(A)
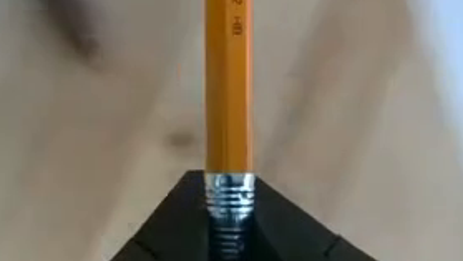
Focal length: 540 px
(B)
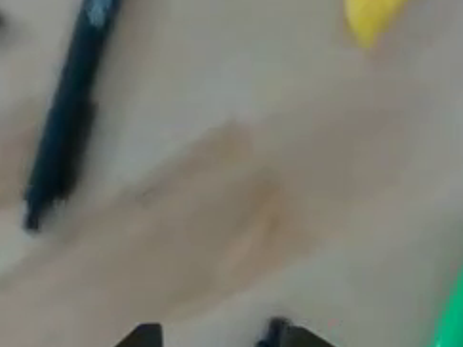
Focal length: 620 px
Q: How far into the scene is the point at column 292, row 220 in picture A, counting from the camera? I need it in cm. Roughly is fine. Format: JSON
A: {"answer_cm": 8}
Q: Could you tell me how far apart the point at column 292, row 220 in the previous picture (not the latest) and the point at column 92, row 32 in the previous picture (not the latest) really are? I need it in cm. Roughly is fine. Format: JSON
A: {"answer_cm": 7}
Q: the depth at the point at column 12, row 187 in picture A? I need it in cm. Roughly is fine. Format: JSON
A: {"answer_cm": 13}
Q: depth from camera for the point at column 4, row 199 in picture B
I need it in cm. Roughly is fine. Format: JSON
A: {"answer_cm": 21}
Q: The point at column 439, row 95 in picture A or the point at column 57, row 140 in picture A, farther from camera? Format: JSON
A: {"answer": "point at column 439, row 95 in picture A"}
